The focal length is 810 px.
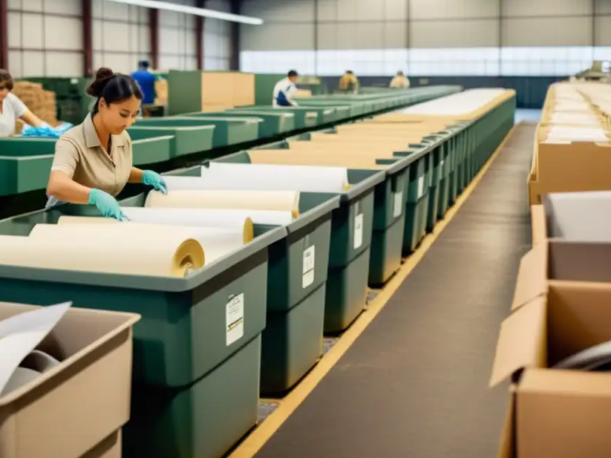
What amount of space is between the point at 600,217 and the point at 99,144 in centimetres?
192

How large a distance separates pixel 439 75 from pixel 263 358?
24696 mm

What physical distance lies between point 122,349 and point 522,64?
25834mm

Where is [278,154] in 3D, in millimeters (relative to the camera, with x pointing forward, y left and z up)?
(4825, 161, 450)

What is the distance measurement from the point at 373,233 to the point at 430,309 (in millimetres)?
575

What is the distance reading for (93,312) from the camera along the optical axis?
1.90 m

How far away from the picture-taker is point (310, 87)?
21736mm

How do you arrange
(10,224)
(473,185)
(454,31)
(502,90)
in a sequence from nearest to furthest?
(10,224), (473,185), (502,90), (454,31)

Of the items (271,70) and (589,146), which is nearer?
(589,146)

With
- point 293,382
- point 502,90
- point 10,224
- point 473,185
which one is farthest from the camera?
point 502,90

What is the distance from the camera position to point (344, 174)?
390 centimetres

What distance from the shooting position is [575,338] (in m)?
1.51

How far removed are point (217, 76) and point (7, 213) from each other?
598 centimetres

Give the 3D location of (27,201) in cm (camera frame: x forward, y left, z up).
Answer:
(414, 143, 14)

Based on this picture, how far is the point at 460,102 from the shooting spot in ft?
41.0

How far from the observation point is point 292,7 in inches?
1107

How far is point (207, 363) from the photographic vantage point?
2293 mm

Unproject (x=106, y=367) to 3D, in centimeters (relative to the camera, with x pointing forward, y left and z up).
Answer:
(176, 43, -30)

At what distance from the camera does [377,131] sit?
6672mm

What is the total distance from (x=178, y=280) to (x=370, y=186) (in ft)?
6.90

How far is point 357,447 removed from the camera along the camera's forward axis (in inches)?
109

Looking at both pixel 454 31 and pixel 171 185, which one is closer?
pixel 171 185

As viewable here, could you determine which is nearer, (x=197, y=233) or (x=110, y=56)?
(x=197, y=233)
